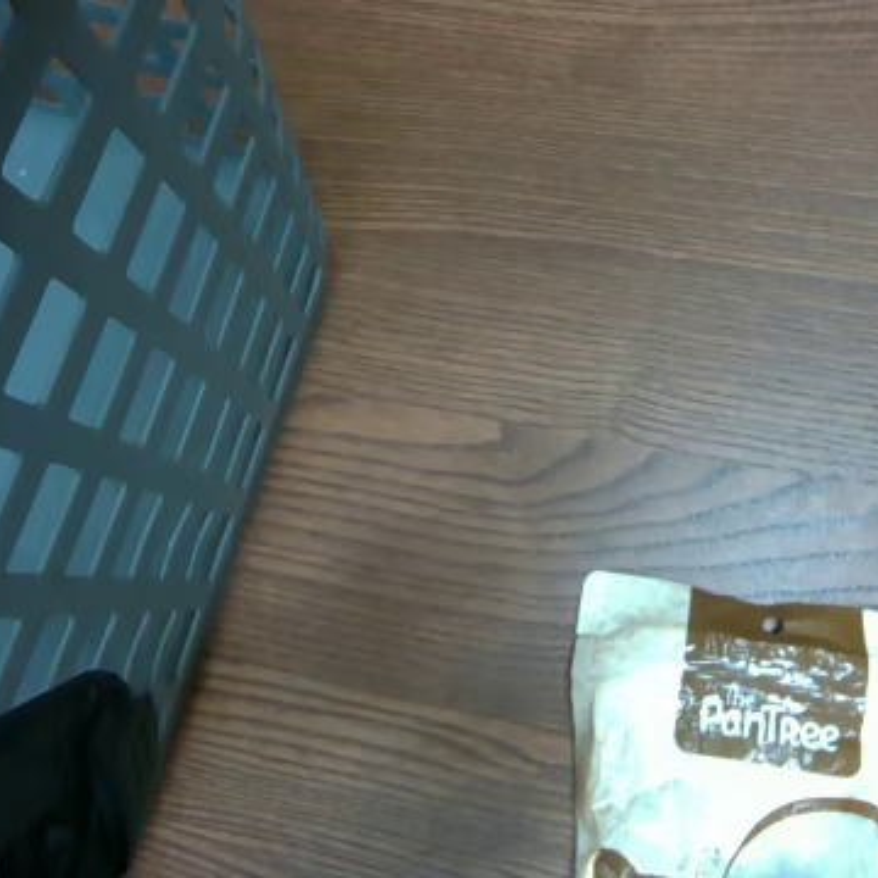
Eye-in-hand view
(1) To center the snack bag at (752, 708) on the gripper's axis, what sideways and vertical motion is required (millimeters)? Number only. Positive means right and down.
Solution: [94, 163]
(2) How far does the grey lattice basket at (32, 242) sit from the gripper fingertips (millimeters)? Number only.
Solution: 143
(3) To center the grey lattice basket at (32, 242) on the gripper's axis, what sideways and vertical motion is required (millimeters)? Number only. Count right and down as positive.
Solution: [-100, -37]
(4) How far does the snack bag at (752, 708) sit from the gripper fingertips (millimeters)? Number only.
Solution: 251
